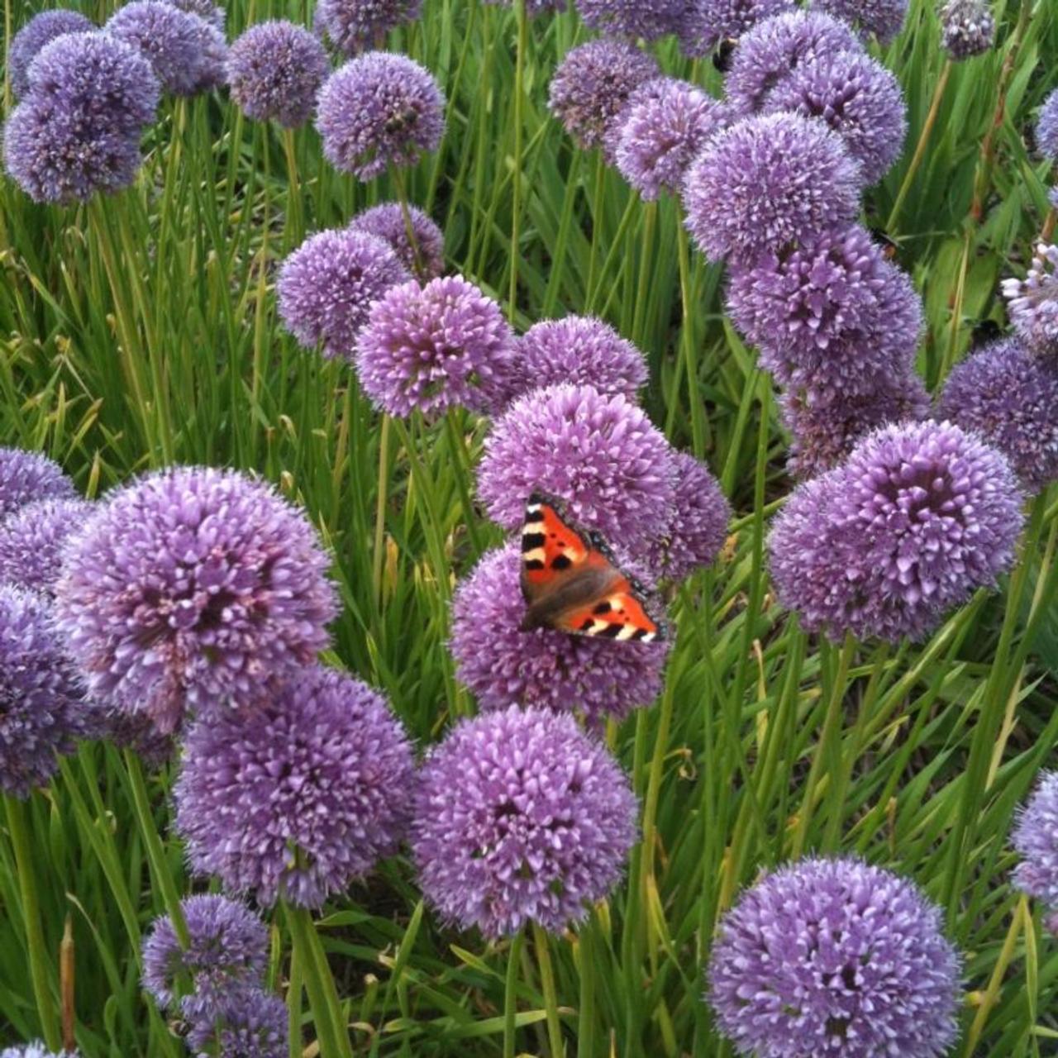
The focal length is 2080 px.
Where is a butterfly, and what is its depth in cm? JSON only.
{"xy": [578, 582], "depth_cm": 50.5}
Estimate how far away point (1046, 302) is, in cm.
62.8
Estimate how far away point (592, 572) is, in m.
0.509
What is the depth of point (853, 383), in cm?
63.2
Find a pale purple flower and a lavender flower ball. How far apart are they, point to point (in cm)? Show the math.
Pale purple flower: pixel (520, 822), depth ≈ 49.0 cm
Lavender flower ball: pixel (193, 593), depth ≈ 46.3 cm
Gap across the image ≈ 9.1 cm
Depth gap = 49.0 − 46.3 = 2.7 cm
Straight-line distance = √(gap across the image² + depth gap²) = √(9.1² + 2.7²) = 9.5 cm
